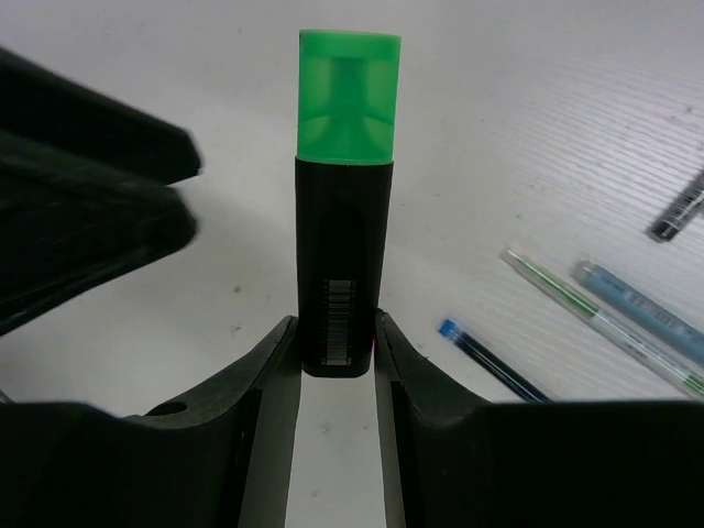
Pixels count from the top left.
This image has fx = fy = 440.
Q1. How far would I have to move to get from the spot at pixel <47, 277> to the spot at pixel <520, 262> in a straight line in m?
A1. Around 0.21 m.

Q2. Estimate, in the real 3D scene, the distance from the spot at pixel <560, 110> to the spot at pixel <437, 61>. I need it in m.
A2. Around 0.07 m.

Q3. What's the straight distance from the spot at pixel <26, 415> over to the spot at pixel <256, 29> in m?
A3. Around 0.30 m.

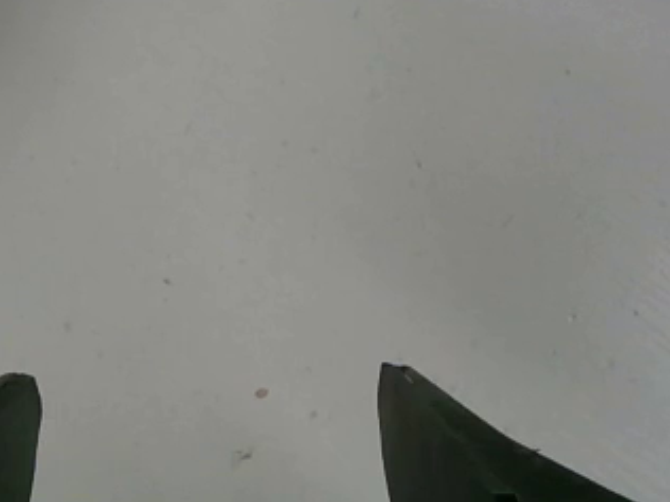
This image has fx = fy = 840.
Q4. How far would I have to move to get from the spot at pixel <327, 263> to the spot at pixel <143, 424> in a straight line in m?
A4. Around 0.11 m.

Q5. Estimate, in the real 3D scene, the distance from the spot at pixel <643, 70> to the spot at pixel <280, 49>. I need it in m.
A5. Around 0.15 m.

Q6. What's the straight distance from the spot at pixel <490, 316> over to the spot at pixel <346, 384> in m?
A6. Around 0.06 m.

